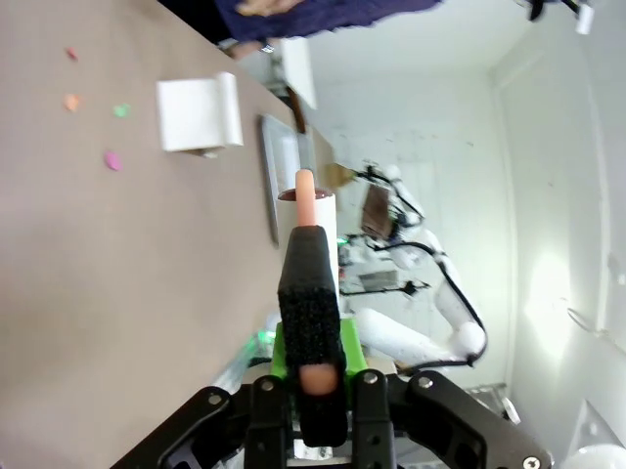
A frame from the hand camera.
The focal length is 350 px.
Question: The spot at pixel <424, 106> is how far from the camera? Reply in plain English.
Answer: I'd say 11.8 feet.

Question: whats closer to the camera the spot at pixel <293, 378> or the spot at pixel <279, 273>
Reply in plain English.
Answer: The nearer one is the spot at pixel <293, 378>.

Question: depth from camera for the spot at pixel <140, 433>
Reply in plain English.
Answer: About 1.1 feet.

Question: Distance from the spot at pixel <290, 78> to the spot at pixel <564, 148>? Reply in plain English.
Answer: Straight line: 7.2 feet.

